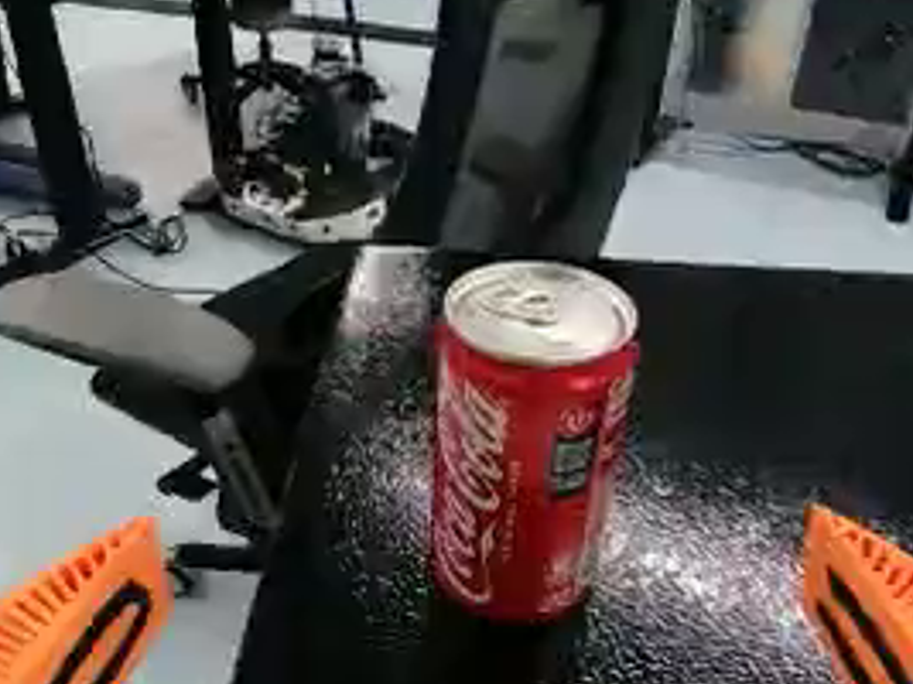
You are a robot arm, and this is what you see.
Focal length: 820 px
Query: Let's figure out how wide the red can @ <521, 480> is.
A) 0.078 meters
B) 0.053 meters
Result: B
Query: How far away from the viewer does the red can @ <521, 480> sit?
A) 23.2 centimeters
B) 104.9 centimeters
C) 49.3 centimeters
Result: A
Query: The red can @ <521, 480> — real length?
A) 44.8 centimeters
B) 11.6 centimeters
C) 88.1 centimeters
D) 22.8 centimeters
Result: B
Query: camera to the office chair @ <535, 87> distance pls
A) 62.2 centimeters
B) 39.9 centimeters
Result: A
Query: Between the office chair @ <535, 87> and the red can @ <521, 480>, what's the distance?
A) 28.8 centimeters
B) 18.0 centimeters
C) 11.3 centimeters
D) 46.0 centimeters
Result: D
